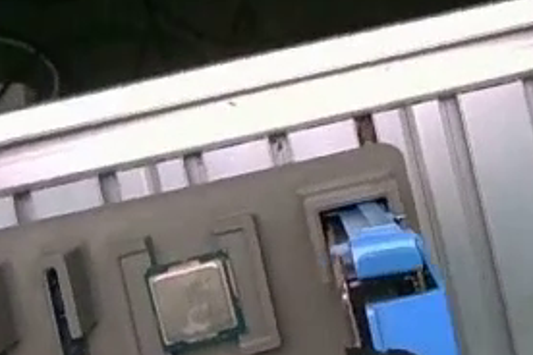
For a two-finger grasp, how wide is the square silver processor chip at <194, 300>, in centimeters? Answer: The width of the square silver processor chip at <194, 300> is 3.4 centimeters.
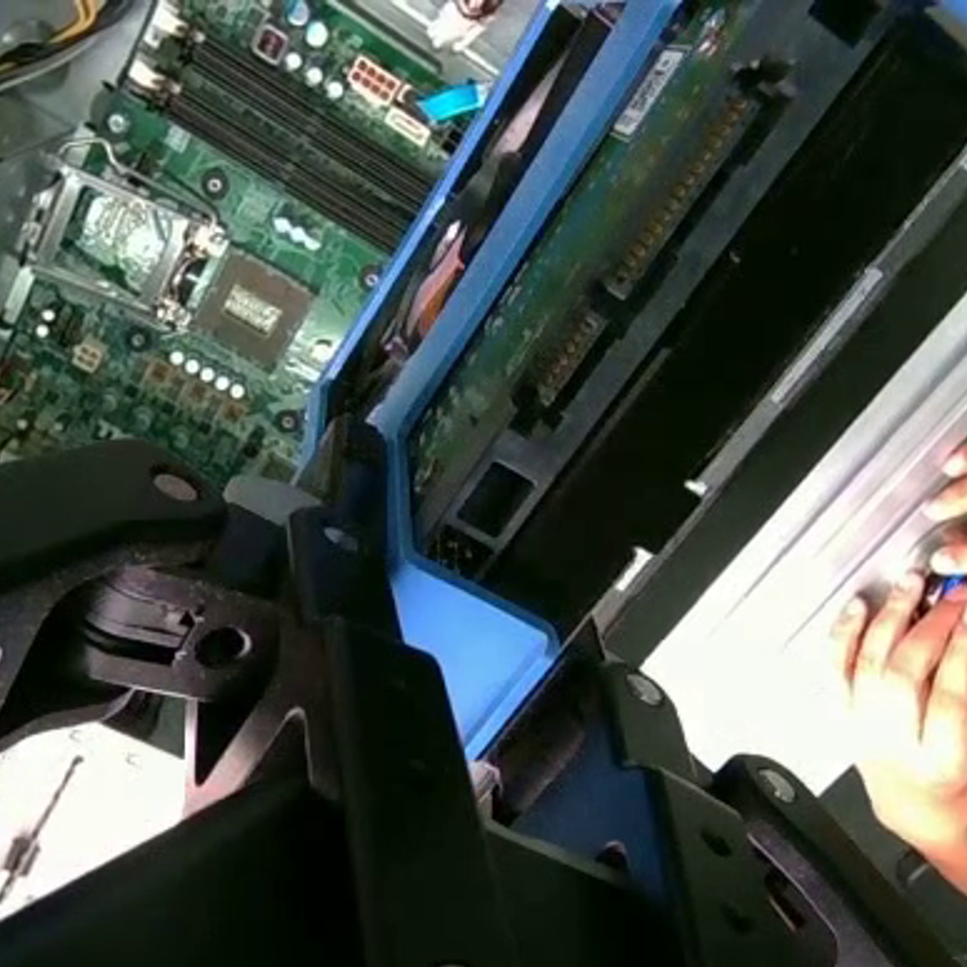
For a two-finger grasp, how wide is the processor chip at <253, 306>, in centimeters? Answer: The width of the processor chip at <253, 306> is 4.0 centimeters.
